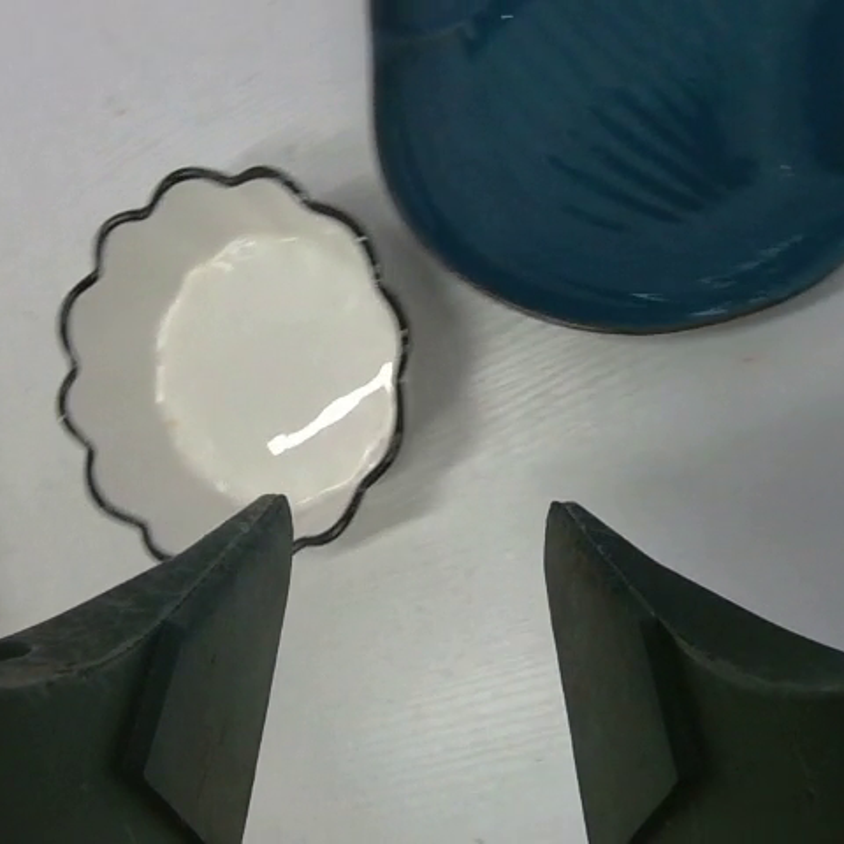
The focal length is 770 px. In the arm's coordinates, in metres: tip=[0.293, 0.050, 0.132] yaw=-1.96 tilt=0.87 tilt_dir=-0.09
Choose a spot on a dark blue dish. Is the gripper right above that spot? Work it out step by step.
Dark blue dish: pixel (646, 174)
Spot straight below the gripper: (542, 454)
Error right in the image ≈ 0.036 m
Error up in the image ≈ 0.092 m
Image right, in the arm's axes = (cos(yaw), sin(yaw)) = (cos(-1.96), sin(-1.96)) = (-0.379, -0.925)
Image up, in the arm's axes = (-sin(yaw), cos(yaw)) = (0.925, -0.379)
Move = error right * image right + error up * image up = 0.036 * (-0.379, -0.925) + 0.092 * (0.925, -0.379) = (0.071, -0.068) m
Target = tip + move = (0.293, 0.050) + (0.071, -0.068) = (0.364, -0.018) m
Length of the move = sqrt(0.071^2 + (-0.068)^2) = 0.098 m
Lined up (within 0.02 m)? 0.098 >= 0.02, so no
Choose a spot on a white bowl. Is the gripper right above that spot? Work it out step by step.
White bowl: pixel (231, 324)
Spot straight below the gripper: (542, 454)
Error right in the image ≈ -0.124 m
Error up in the image ≈ 0.050 m
Image right, in the arm's axes = (cos(yaw), sin(yaw)) = (cos(-1.96), sin(-1.96)) = (-0.379, -0.925)
Image up, in the arm's axes = (-sin(yaw), cos(yaw)) = (0.925, -0.379)
Move = error right * image right + error up * image up = -0.124 * (-0.379, -0.925) + 0.050 * (0.925, -0.379) = (0.093, 0.096) m
Target = tip + move = (0.293, 0.050) + (0.093, 0.096) = (0.386, 0.146) m
Length of the move = sqrt(0.093^2 + 0.096^2) = 0.134 m
Lined up (within 0.02 m)? 0.134 >= 0.02, so no
